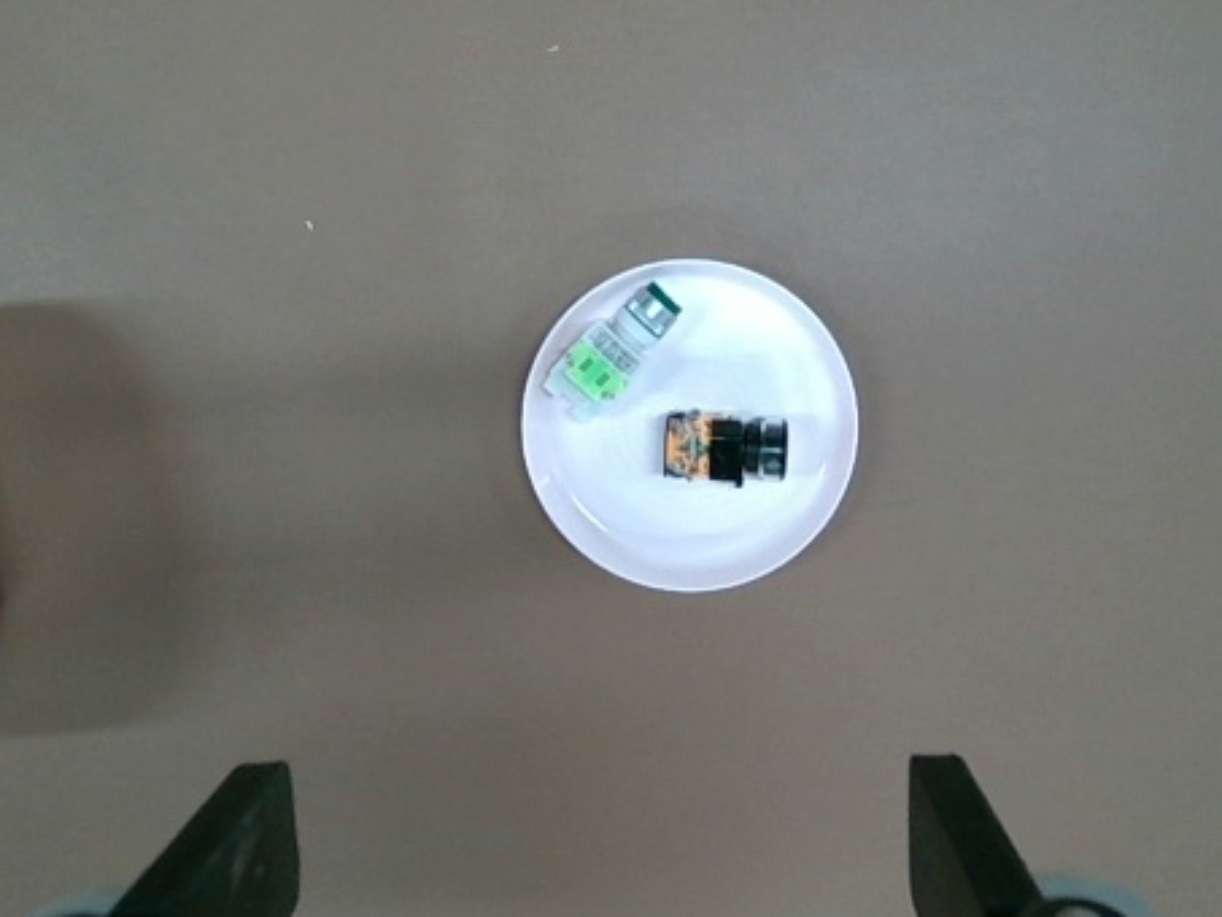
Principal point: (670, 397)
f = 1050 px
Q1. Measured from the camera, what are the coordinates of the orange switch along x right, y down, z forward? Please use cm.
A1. (3.2, 2.6, 56.8)

